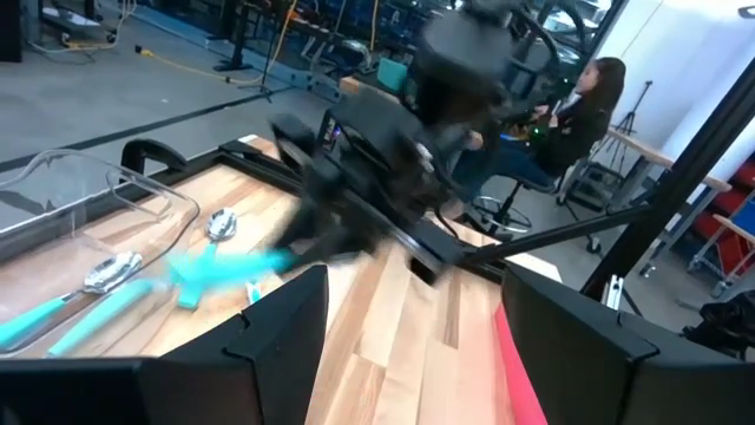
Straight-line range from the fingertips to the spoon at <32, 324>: 15.3 inches.
